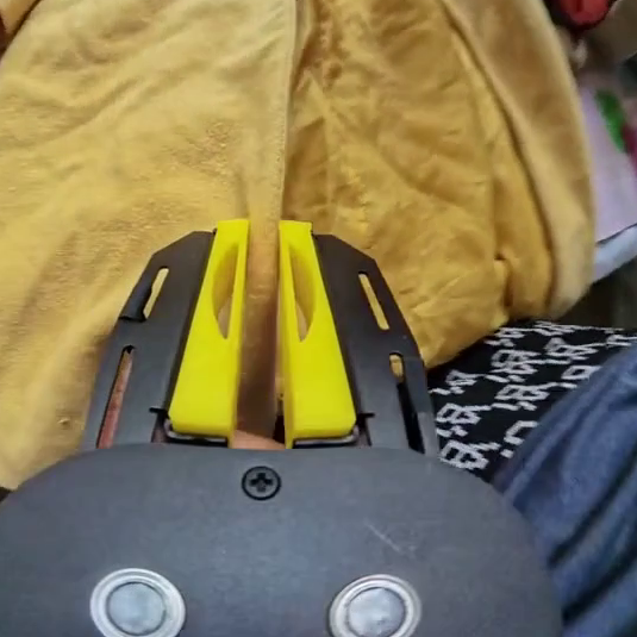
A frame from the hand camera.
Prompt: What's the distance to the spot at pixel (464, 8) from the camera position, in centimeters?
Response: It's roughly 24.0 centimeters from the lens.

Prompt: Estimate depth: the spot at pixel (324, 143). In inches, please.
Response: About 8.5 inches.

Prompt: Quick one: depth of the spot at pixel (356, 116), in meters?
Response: 0.235 meters from the camera.

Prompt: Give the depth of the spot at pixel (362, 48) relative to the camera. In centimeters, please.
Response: Somewhere near 23.4 centimeters.

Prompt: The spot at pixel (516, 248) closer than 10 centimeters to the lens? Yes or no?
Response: No.

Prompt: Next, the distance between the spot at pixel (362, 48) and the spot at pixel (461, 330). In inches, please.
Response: 10.0 inches

